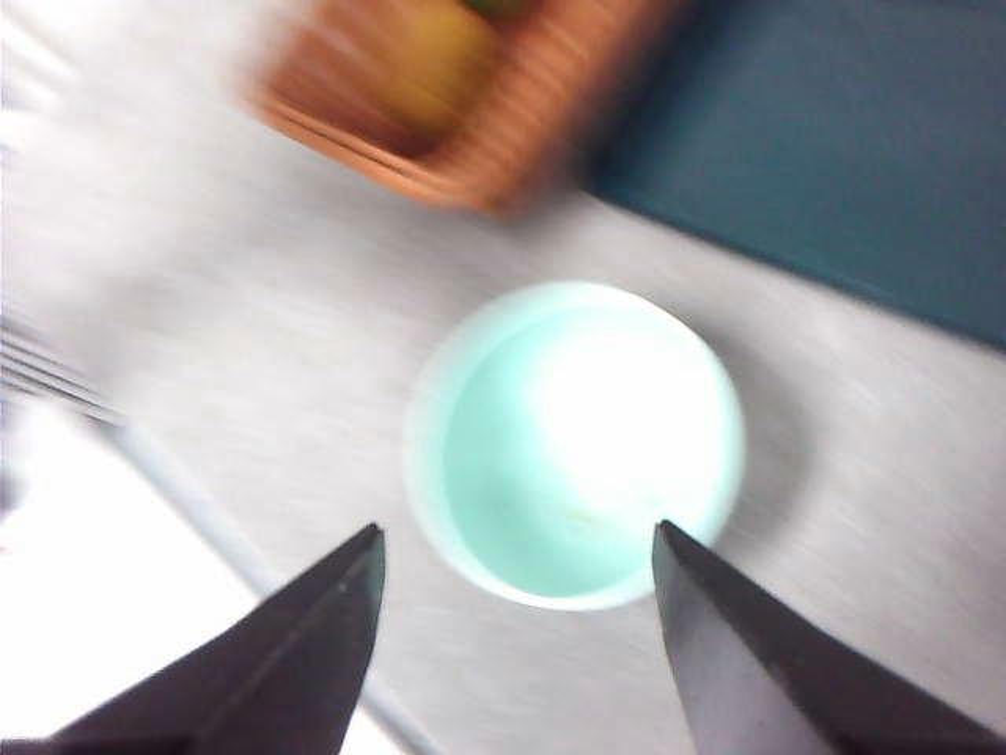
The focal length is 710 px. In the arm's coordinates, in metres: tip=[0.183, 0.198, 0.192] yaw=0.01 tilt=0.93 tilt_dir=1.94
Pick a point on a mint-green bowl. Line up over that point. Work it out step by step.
Mint-green bowl: pixel (574, 420)
Spot straight below the gripper: (712, 653)
Gap right in the picture: about -0.048 m
Gap up in the picture: about 0.098 m
Picture right, in the arm's axes = (cos(yaw), sin(yaw)) = (cos(0.01), sin(0.01)) = (1.000, 0.010)
Picture up, in the arm's axes = (-sin(yaw), cos(yaw)) = (-0.010, 1.000)
Move = gap right * picture right + gap up * picture up = -0.048 * (1.000, 0.010) + 0.098 * (-0.010, 1.000) = (-0.049, 0.098) m
New position = tip + move = (0.183, 0.198) + (-0.049, 0.098) = (0.134, 0.296) m
Distance to move = sqrt((-0.049)^2 + 0.098^2) = 0.110 m
Lined up before the move (within 0.02 m)? 0.110 >= 0.02, so no
